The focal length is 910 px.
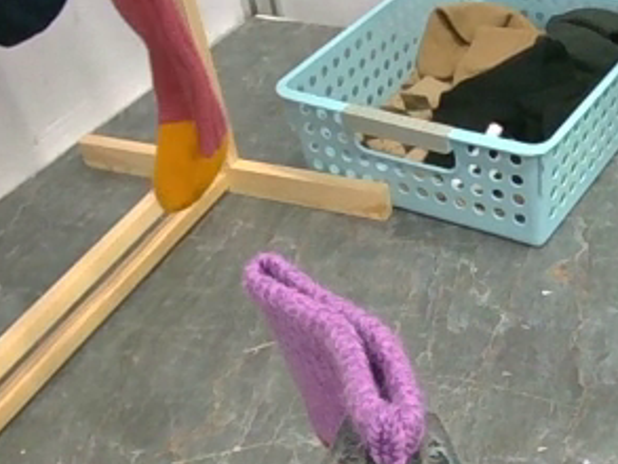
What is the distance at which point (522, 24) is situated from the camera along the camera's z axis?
767mm

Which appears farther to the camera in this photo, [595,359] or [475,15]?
[475,15]

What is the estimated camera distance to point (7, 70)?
76.0 cm

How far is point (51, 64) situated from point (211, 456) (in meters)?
0.424

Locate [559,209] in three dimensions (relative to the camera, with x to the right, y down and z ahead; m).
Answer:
(0.167, -0.015, 0.593)

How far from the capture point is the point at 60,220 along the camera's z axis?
2.341ft

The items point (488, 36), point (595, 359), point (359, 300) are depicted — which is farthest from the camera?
point (488, 36)

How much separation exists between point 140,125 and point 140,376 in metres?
0.314

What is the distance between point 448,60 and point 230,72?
20.7 centimetres

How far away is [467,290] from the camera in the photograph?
1.867 ft

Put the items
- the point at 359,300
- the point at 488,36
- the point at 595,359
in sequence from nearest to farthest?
the point at 595,359 → the point at 359,300 → the point at 488,36

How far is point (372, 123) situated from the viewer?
23.45 inches

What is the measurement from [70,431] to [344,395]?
0.437m

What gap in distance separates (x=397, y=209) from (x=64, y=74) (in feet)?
1.081

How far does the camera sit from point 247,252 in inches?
25.31

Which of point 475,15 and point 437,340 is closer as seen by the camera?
point 437,340

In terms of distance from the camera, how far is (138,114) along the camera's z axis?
0.830m

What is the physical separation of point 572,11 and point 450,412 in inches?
16.18

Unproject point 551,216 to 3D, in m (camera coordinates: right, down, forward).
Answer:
(0.158, -0.010, 0.582)

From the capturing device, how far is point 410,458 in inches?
4.66

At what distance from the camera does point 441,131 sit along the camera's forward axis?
56.3 cm

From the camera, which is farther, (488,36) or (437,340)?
(488,36)

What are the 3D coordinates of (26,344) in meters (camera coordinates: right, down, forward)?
(-0.163, 0.067, 0.549)
